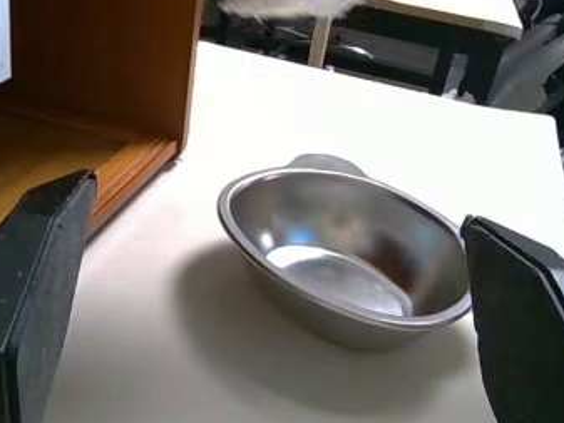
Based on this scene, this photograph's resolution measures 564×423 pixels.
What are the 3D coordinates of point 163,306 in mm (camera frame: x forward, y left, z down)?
(362, 65, 52)

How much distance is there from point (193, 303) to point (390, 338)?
0.108 m

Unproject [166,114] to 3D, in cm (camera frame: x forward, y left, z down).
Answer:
(47.6, 8.5, -7.1)

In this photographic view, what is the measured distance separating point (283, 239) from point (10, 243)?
1.130ft

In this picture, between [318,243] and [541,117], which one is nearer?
[318,243]

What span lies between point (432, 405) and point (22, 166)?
0.947ft

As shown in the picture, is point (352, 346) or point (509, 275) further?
point (352, 346)

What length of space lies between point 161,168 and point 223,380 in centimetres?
20.9

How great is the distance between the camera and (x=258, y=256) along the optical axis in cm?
34.3

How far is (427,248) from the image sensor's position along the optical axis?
40.5 centimetres

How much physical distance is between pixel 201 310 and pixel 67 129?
0.197 m

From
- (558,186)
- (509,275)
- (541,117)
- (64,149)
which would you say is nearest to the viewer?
(509,275)

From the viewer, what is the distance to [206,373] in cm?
32.8

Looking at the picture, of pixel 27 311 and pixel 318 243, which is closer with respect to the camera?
pixel 27 311

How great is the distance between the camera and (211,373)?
329 mm

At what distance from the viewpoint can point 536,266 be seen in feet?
0.299

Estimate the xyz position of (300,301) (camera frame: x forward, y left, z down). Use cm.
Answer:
(34.2, -0.9, 4.6)

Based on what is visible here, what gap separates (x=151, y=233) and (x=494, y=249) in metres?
0.334

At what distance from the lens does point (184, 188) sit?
18.60 inches

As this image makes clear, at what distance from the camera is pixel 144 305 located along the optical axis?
36.1 centimetres

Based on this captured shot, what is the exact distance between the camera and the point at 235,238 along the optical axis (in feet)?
1.139

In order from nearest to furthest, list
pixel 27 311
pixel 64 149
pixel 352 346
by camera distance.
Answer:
pixel 27 311 → pixel 352 346 → pixel 64 149

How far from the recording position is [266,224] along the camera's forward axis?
1.360ft
